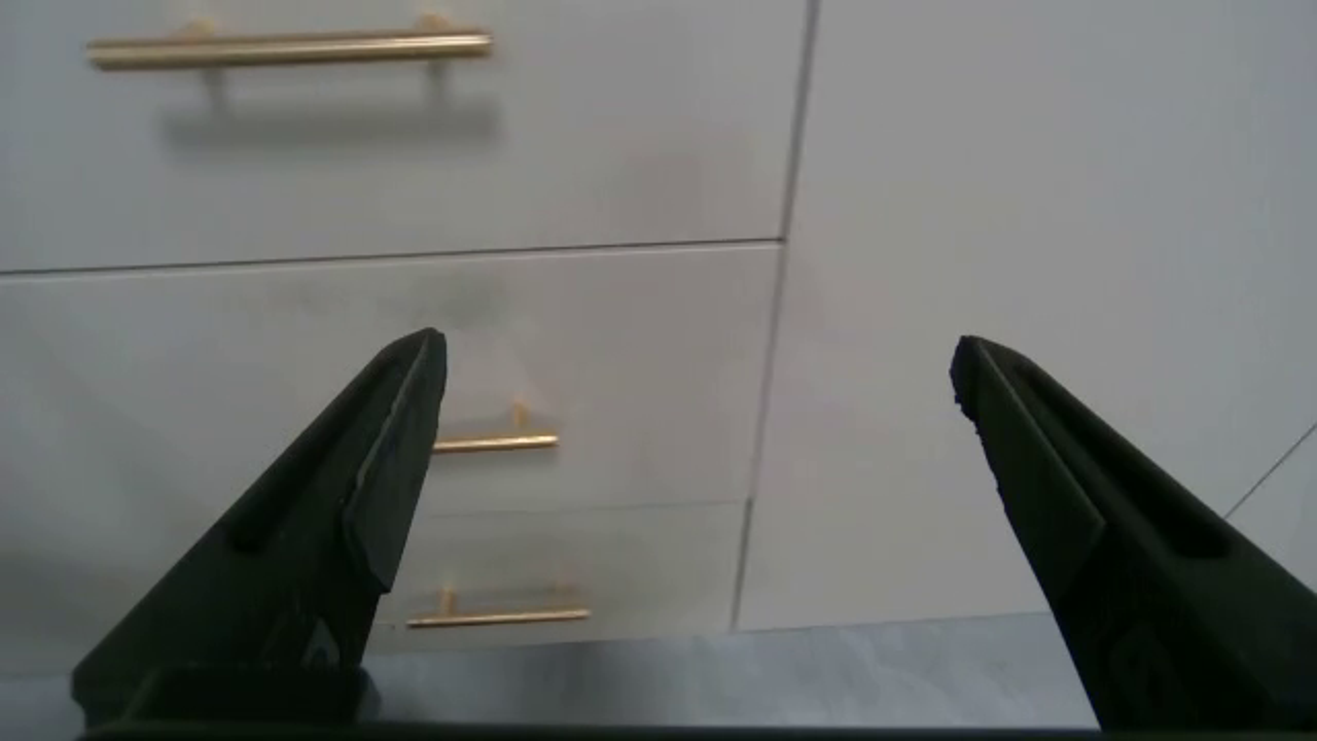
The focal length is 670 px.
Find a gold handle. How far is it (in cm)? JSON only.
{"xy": [194, 50], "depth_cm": 23.3}
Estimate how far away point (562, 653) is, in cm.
72.6
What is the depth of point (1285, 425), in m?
0.51
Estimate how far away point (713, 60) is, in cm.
27.8
